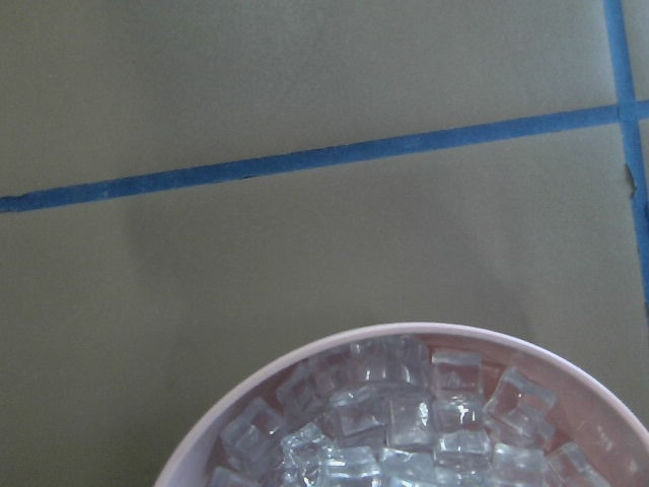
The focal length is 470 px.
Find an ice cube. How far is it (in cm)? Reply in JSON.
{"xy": [250, 438], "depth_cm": 21.0}
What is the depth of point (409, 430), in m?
0.204
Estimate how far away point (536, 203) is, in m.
0.260
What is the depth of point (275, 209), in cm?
25.7
